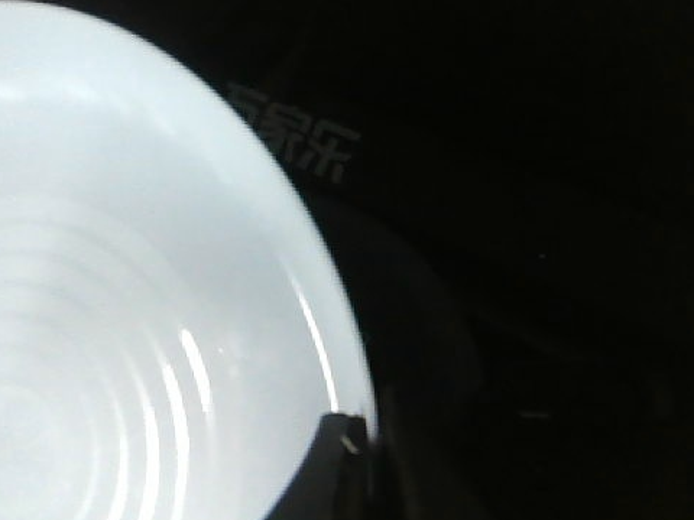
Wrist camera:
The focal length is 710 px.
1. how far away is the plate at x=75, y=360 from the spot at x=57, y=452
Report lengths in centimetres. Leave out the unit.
1.8
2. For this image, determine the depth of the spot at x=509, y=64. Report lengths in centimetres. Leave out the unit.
18.2
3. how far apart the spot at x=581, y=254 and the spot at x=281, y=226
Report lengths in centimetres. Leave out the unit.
8.3
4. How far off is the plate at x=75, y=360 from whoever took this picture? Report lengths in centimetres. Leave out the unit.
13.7
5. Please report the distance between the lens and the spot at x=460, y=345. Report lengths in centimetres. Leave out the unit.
17.6
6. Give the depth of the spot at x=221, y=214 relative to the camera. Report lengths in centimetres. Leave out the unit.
12.8
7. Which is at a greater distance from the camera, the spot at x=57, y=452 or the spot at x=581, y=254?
spot at x=581, y=254
